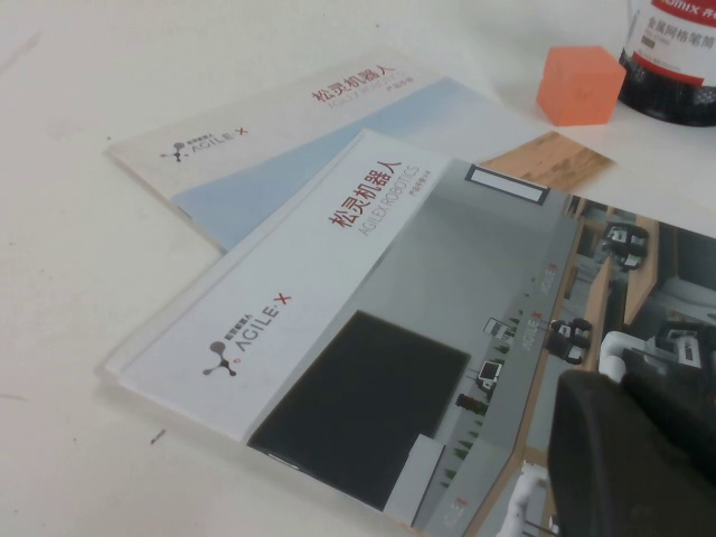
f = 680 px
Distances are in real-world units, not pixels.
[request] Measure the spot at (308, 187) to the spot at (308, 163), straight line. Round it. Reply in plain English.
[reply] Estimated: 2 cm.
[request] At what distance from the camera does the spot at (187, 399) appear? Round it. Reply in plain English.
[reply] The camera is 24 cm from the spot at (187, 399).
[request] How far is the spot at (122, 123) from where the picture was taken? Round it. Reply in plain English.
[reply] About 37 cm from the camera.
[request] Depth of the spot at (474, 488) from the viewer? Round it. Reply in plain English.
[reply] Close to 22 cm.
